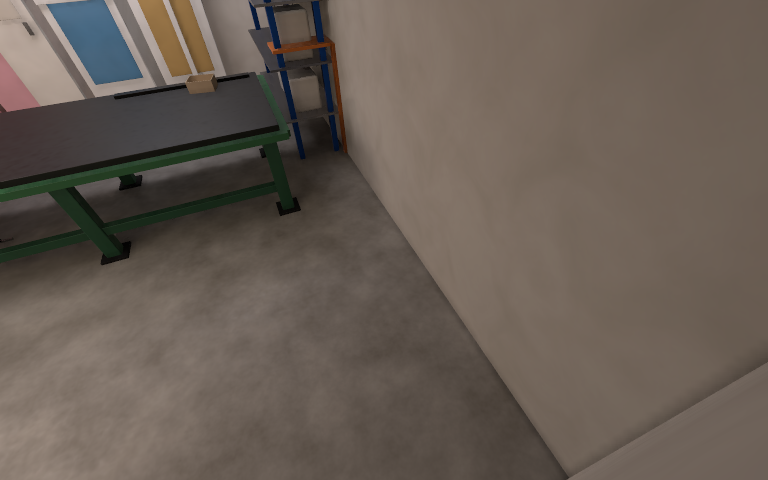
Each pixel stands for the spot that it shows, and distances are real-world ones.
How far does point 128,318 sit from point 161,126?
4.759ft

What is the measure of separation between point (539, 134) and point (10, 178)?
3.067 meters

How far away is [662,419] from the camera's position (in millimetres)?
1051

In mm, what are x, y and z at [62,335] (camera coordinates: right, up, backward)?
(-2186, -649, -2278)

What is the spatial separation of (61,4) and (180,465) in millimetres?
4621

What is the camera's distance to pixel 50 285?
102.16 inches

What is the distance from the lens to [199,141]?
7.905 feet

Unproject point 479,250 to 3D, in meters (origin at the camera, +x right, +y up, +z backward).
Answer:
(0.507, -0.056, -1.779)

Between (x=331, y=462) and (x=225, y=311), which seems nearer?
(x=331, y=462)

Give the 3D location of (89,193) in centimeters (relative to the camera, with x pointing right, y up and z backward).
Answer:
(-303.5, 47.9, -345.3)

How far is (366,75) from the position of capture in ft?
8.410

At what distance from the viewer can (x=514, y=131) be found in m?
1.277

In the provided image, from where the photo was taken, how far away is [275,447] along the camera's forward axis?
1763 millimetres

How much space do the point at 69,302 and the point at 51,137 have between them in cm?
124.3

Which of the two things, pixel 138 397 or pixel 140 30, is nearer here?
pixel 138 397

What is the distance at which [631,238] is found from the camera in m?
0.968

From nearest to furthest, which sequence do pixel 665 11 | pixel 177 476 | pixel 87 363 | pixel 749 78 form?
pixel 749 78 → pixel 665 11 → pixel 177 476 → pixel 87 363

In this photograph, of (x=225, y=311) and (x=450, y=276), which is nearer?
(x=450, y=276)

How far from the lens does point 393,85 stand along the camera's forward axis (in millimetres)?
2164

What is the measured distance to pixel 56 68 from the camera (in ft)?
12.506

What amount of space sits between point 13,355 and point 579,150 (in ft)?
11.125

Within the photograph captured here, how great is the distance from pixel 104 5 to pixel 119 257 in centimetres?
291.9

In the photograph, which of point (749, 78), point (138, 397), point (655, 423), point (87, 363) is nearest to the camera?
point (749, 78)
